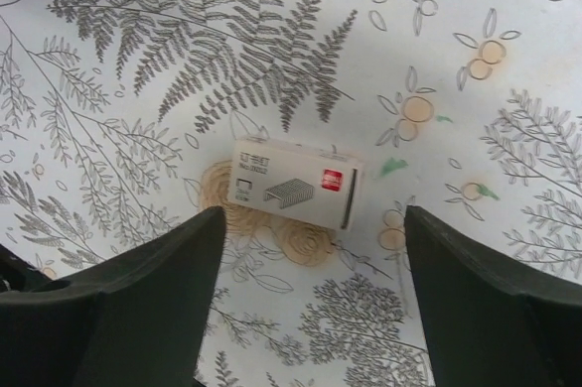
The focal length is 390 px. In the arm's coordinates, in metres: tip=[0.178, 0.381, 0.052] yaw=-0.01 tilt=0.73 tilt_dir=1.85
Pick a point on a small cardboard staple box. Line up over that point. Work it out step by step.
Small cardboard staple box: pixel (281, 179)
Going straight down, the gripper lands at: (326, 201)
Offset right in the image: about -0.021 m
Offset up in the image: about 0.010 m
Image right, in the arm's axes = (cos(yaw), sin(yaw)) = (cos(-0.01), sin(-0.01)) = (1.000, -0.010)
Image up, in the arm's axes = (-sin(yaw), cos(yaw)) = (0.010, 1.000)
Move = offset right * image right + offset up * image up = -0.021 * (1.000, -0.010) + 0.010 * (0.010, 1.000) = (-0.021, 0.010) m
Target = tip + move = (0.178, 0.381) + (-0.021, 0.010) = (0.157, 0.391) m
Length of the move = sqrt((-0.021)^2 + 0.010^2) = 0.023 m
Lined up before moving (within 0.02 m)? 0.023 >= 0.02, so no
